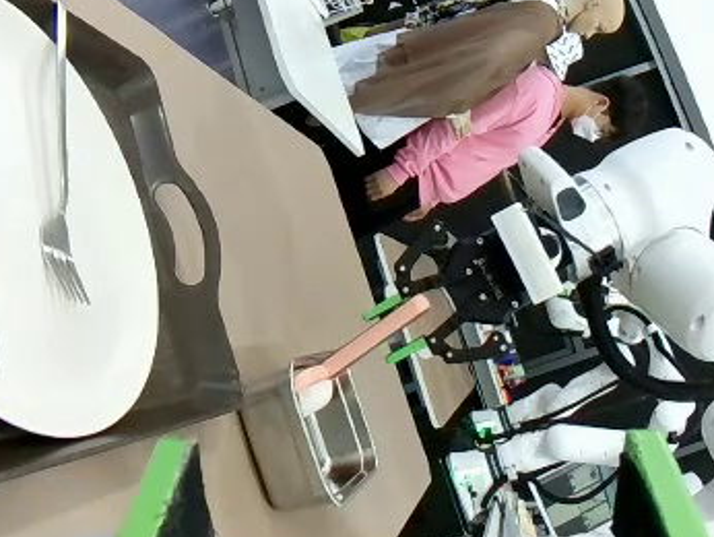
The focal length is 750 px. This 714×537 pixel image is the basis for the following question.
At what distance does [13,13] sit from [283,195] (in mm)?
559

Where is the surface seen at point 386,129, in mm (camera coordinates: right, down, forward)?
(90, -429, 2288)

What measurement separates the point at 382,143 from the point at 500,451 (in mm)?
999

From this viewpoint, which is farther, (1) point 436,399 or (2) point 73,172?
(1) point 436,399

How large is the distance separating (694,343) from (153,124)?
1.621ft

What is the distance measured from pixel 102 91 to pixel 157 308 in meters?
0.172

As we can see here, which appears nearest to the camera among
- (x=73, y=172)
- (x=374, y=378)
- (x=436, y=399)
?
(x=73, y=172)

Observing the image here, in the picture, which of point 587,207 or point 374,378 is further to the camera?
point 374,378

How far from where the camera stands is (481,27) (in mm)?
2055

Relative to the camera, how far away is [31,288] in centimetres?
37.7

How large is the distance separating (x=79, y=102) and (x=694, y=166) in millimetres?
516

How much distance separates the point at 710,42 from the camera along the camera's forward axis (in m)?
4.324

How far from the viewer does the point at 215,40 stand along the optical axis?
3392 millimetres

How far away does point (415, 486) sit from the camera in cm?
108.3

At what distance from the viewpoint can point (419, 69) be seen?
210.5 cm

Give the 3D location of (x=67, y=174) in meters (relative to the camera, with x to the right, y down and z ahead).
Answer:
(-0.180, -0.057, 0.439)

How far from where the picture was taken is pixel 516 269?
22.70 inches

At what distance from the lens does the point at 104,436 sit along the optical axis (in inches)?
15.39

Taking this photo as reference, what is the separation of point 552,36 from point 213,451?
6.224 ft

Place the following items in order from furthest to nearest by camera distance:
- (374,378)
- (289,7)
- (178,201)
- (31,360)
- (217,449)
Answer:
1. (289,7)
2. (374,378)
3. (178,201)
4. (217,449)
5. (31,360)

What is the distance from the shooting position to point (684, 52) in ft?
14.324

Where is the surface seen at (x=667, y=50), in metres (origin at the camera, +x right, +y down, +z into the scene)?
(2.031, -1.427, 4.494)
